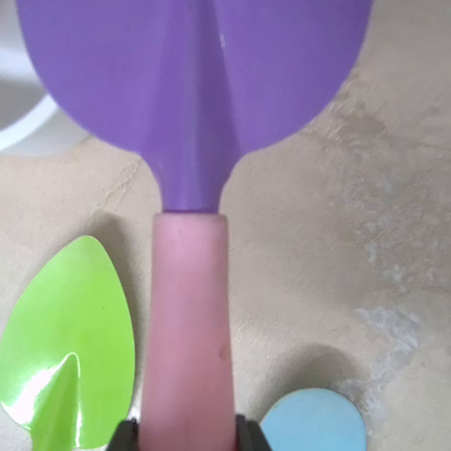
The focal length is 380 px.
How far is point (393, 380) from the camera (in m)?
0.183
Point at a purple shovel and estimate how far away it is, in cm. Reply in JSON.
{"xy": [195, 11], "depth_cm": 7.8}
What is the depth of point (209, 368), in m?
0.075
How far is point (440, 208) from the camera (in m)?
0.182
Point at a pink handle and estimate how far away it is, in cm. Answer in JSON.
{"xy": [188, 391], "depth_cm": 7.3}
